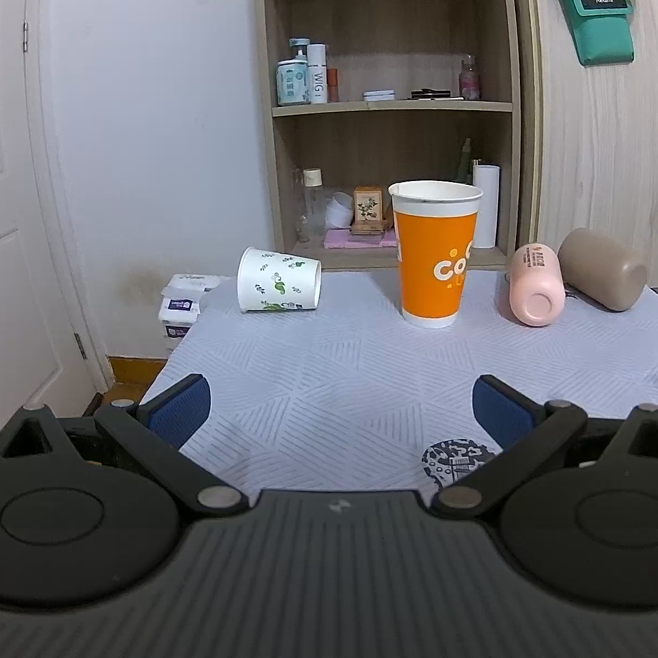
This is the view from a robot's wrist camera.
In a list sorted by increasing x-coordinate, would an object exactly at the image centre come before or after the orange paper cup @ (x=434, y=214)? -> before
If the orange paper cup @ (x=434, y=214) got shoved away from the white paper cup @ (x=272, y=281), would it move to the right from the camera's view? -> yes
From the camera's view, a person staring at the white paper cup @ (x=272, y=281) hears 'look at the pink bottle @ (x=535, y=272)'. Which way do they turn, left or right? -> right
